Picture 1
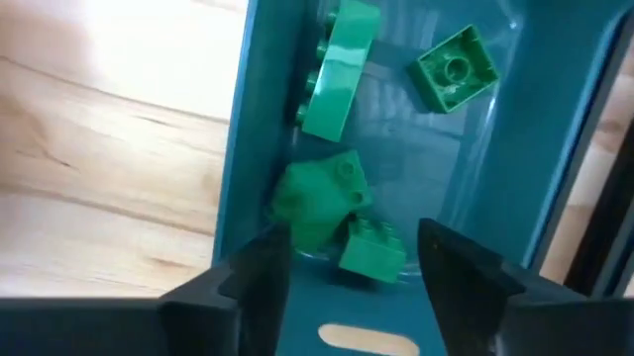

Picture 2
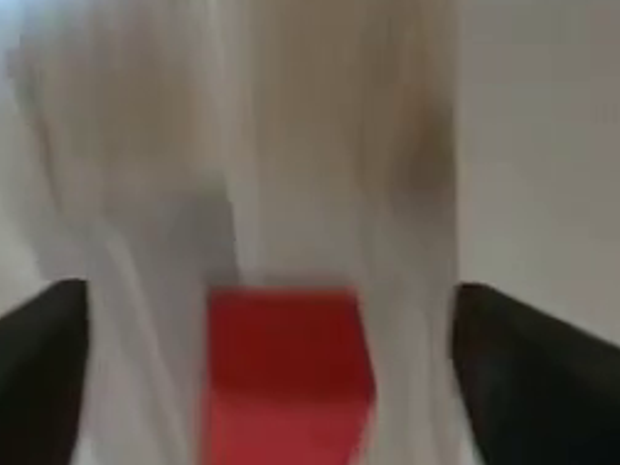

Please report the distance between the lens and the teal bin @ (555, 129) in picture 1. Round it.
Roughly 15 centimetres.
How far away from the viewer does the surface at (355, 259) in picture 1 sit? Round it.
It's about 17 centimetres away.
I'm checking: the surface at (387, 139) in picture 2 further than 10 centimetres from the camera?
Yes.
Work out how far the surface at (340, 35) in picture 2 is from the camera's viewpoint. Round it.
I'd say 14 centimetres.
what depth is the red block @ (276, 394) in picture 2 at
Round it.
Approximately 13 centimetres.
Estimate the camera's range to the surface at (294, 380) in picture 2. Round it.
It's roughly 13 centimetres from the lens.
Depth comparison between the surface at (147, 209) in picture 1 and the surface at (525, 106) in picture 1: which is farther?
Probably the surface at (147, 209) in picture 1.
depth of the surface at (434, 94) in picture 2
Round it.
About 15 centimetres from the camera.
